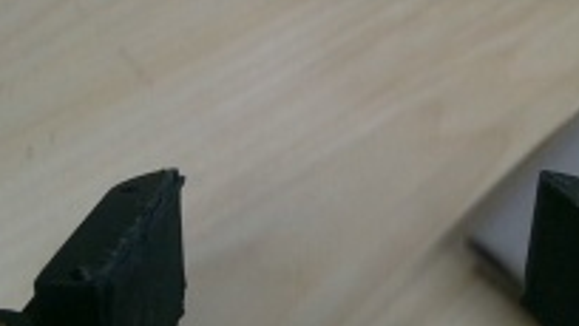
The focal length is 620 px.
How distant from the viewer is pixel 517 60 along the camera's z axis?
21.2 cm

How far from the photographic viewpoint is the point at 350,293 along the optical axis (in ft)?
0.55

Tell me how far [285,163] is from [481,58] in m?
0.08

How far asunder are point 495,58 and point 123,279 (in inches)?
6.76

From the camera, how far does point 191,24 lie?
212mm

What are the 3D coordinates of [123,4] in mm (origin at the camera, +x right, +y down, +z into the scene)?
(-57, -55, 215)

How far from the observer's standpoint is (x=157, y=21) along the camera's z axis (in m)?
0.21

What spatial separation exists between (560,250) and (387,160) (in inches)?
3.88

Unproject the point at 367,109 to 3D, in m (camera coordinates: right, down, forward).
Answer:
(0.025, -0.017, 0.198)

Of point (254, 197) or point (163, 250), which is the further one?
point (254, 197)

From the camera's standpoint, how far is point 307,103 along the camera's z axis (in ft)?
0.65

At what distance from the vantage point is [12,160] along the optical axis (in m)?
0.18

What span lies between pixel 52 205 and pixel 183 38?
0.232 ft

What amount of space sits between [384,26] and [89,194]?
0.11 m

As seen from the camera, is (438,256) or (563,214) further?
(438,256)

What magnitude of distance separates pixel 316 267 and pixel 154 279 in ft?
0.29

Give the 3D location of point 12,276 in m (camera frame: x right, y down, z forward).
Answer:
(-0.073, 0.030, 0.164)

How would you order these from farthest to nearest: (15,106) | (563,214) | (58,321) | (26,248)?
(15,106) → (26,248) → (563,214) → (58,321)

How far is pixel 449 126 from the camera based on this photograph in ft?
0.64

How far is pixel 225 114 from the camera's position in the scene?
0.636 ft

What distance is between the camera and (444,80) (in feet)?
0.67

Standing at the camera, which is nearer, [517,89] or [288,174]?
[288,174]

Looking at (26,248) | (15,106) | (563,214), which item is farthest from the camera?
(15,106)
